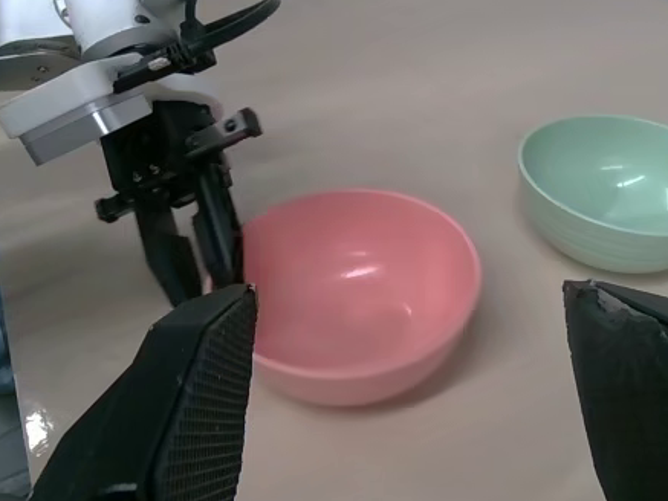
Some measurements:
Looking at this photo, what's the depth of point (167,121) (centimetres)? Round it.
29 cm
Of point (181,170) and point (145,417), which one is farther from the camera?
point (181,170)
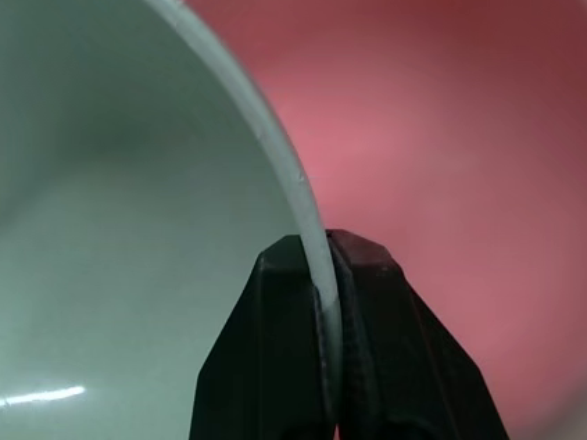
Looking at this photo, what's the depth of point (35,193) (centimetres)? Round it.
12 cm
Of point (422,329) and point (71,246), which one is farther from the camera?
point (71,246)
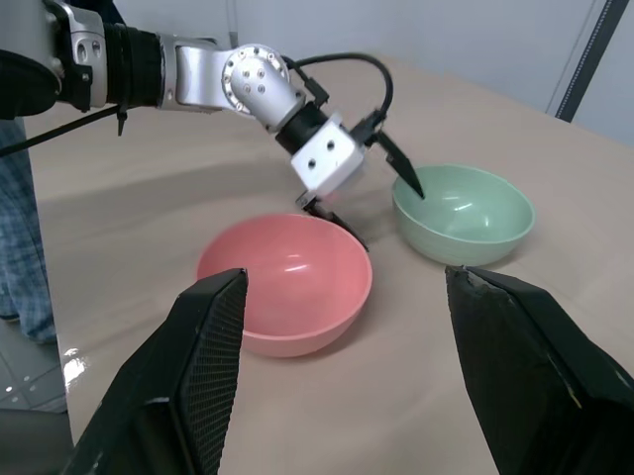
Looking at this photo, what's the depth of point (566,296) (centimetres)? Round it.
35 cm
Of point (550,250) and point (611,46), which one is farther from the camera?
point (611,46)
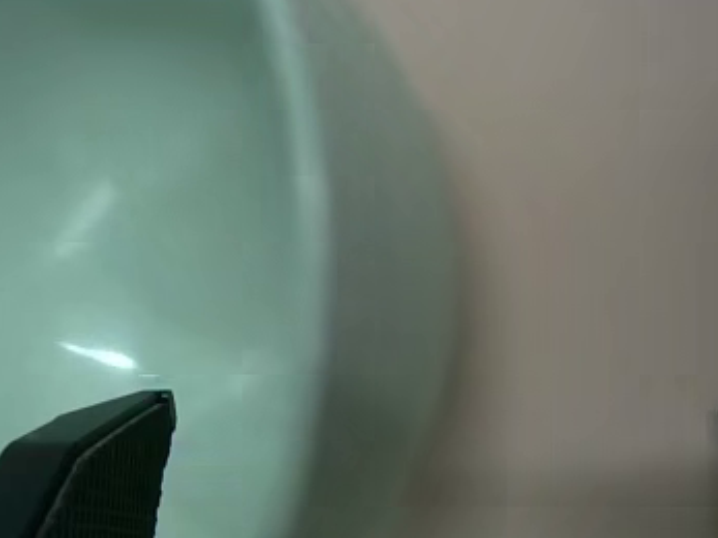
Looking at this photo, what's the depth of point (541,367) (centimetres)? Round it.
12 cm
